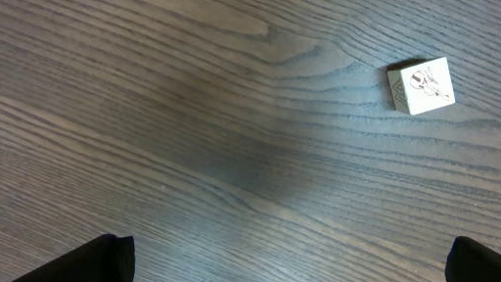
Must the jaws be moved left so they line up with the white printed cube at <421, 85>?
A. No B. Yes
A
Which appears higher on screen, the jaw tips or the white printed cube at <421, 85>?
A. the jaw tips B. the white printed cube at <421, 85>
B
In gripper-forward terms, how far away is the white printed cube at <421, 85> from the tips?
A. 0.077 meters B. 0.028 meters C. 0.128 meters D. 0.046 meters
C
